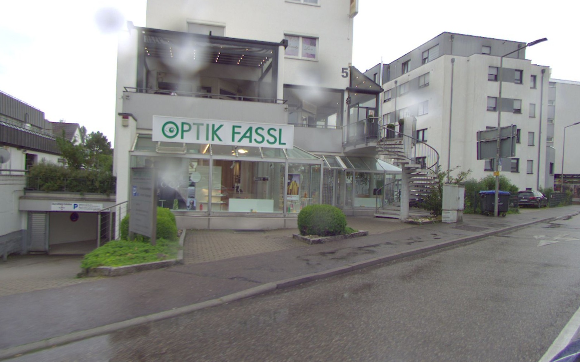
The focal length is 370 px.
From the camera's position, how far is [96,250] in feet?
21.9

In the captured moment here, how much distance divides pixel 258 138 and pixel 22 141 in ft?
79.9

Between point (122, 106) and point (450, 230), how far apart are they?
39.2ft

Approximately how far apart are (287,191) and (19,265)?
10.2 m

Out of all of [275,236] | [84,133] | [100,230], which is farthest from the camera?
[84,133]

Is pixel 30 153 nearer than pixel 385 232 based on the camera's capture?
No

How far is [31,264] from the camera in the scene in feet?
43.8

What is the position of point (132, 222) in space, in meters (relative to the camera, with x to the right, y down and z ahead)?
(-3.35, 0.85, 7.58)

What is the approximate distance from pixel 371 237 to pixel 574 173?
179 feet

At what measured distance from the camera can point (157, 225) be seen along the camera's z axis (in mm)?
8070

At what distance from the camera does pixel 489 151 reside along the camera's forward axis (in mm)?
21025

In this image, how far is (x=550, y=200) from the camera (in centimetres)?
3447

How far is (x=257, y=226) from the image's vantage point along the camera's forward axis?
12773mm

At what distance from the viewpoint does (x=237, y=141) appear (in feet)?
41.1

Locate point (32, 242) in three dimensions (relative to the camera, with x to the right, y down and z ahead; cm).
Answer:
(-1358, 315, 1835)

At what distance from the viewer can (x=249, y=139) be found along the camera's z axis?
12656 millimetres

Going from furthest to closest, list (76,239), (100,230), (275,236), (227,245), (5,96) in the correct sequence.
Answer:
(5,96) → (76,239) → (275,236) → (227,245) → (100,230)

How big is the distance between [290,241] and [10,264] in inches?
460

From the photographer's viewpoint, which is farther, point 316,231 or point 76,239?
point 76,239

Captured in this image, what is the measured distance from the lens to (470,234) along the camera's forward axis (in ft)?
39.2

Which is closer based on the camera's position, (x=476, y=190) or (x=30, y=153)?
(x=476, y=190)

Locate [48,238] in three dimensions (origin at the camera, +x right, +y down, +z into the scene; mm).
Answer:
(-14560, 3343, 21052)

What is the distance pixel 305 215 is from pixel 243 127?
4.32 meters
